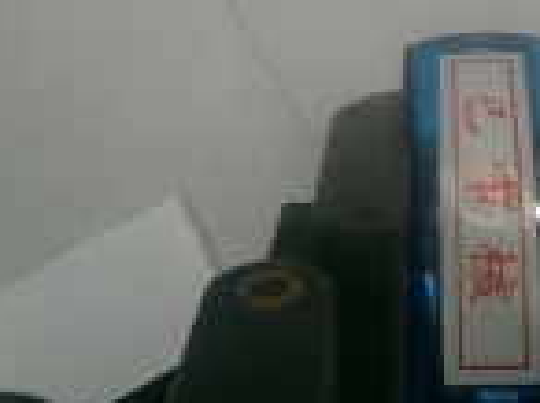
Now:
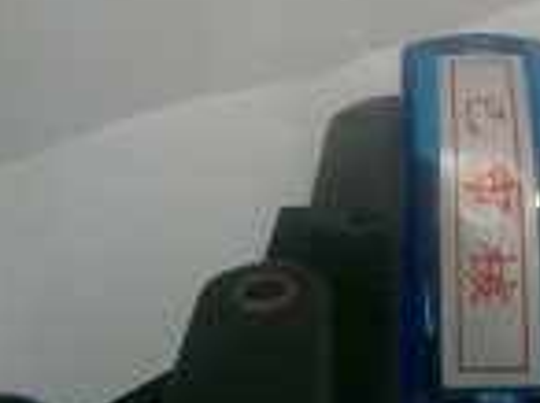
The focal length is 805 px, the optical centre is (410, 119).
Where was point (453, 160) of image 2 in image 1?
moved
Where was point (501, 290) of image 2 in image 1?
moved
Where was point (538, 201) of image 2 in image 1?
moved
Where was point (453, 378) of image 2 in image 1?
moved
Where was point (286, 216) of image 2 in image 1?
on the gripper
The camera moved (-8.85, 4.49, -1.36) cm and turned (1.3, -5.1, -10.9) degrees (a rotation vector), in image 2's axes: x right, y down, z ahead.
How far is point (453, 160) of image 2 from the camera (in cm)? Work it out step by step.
In image 1: it moved, so can't triangulate
Depth by eye ≈ 9.2 cm
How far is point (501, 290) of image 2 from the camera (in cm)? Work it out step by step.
In image 1: it moved, so can't triangulate
Depth by eye ≈ 8.7 cm
